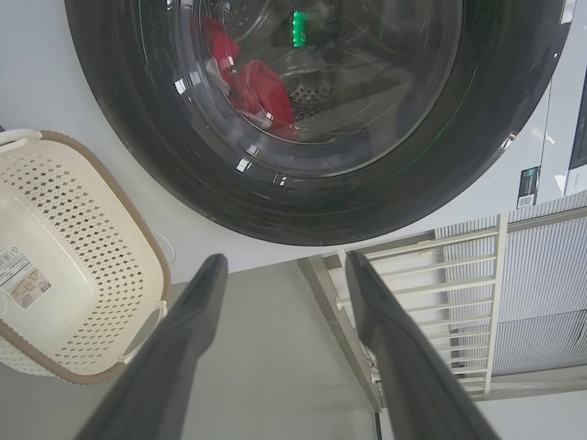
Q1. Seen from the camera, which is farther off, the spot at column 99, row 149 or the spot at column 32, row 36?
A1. spot at column 99, row 149

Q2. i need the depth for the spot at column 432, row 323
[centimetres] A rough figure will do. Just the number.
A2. 197

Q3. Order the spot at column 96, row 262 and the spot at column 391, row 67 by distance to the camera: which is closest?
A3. spot at column 391, row 67

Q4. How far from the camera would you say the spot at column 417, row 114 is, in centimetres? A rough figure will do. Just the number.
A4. 35

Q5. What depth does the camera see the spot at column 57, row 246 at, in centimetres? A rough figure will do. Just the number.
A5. 45

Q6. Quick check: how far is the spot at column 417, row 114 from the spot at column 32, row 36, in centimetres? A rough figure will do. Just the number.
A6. 46

